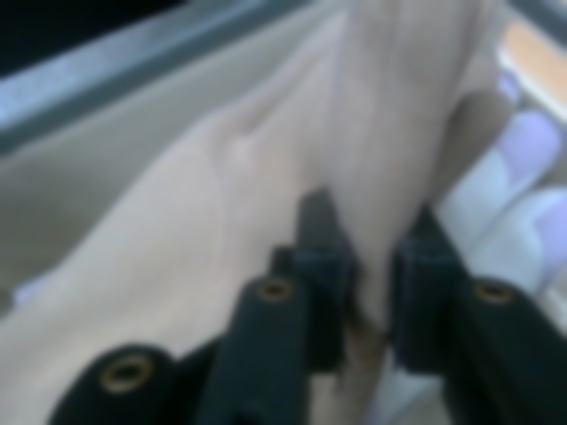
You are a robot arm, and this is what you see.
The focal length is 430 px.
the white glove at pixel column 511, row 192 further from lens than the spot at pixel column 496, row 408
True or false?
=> True
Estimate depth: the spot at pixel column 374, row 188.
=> Approximately 8.3 centimetres
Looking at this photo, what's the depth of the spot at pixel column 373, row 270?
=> Approximately 8.7 centimetres
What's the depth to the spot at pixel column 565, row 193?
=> Approximately 13.7 centimetres
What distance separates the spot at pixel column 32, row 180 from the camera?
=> Approximately 18.0 centimetres
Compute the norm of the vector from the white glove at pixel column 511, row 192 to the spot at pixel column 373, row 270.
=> Approximately 7.7 centimetres
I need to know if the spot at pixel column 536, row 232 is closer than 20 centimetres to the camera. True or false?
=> True
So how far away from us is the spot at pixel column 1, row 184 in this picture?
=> Approximately 17.4 centimetres
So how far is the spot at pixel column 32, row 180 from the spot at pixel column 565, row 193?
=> Approximately 20.1 centimetres
